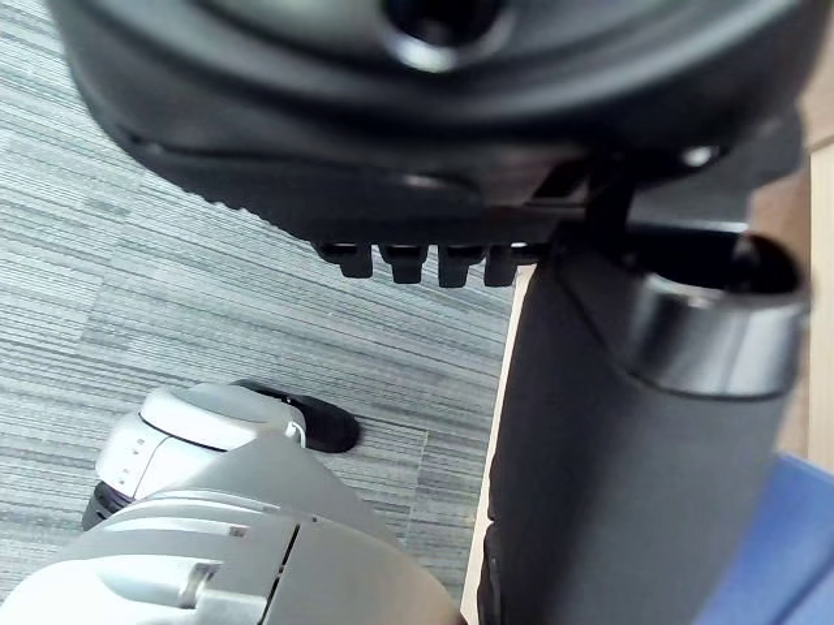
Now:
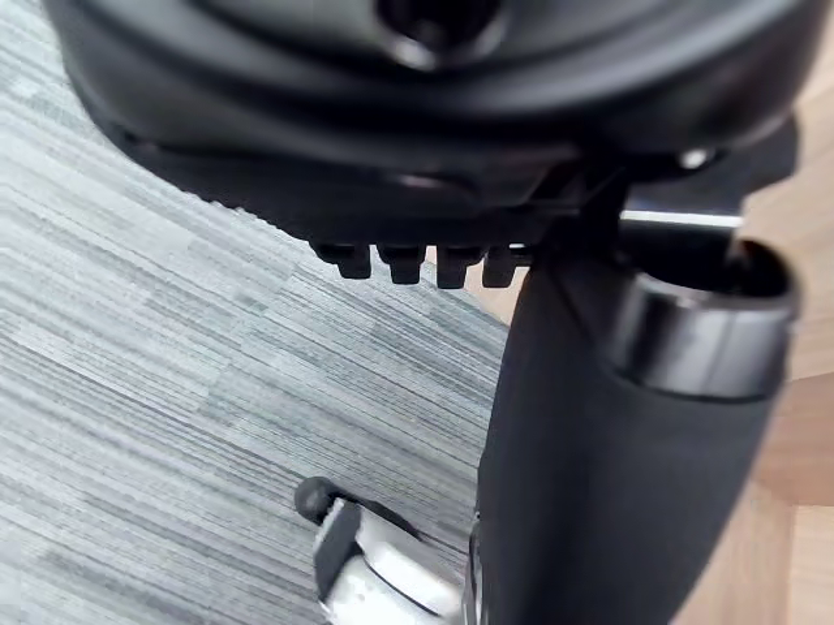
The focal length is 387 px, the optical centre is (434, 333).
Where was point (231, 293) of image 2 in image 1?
[79, 200]
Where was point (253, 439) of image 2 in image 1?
[156, 359]
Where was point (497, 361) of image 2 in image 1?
hidden
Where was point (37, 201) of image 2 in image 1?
out of view
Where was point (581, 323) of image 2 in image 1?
on the gripper
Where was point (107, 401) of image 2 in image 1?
out of view
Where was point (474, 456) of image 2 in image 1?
[399, 338]
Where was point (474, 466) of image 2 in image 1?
[401, 347]
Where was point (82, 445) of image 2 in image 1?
out of view
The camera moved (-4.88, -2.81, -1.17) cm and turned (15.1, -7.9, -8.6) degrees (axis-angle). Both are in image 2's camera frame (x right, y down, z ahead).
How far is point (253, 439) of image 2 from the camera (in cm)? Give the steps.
Match in image 1: (156, 359)
Lens distortion: small
Without the rotation = (156, 359) rotated by (-15.1, 7.9, 8.6) degrees = (213, 421)
Shift in x = 213 − 253 = -40 px
Pixels from centre = 213 − 434 = -221 px
Depth = (focal length × move right − pixels from centre × move ahead) / shift = (387 × (-4.88) − (-221) × (-1.17)) / (-40) = (-1888.56 − 258.57) / (-40) = -2147.13 / (-40) = 53.7 cm
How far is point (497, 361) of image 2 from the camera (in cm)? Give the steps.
Match in image 1: hidden, so can't triangulate
Estimated depth ≈ 68.7 cm
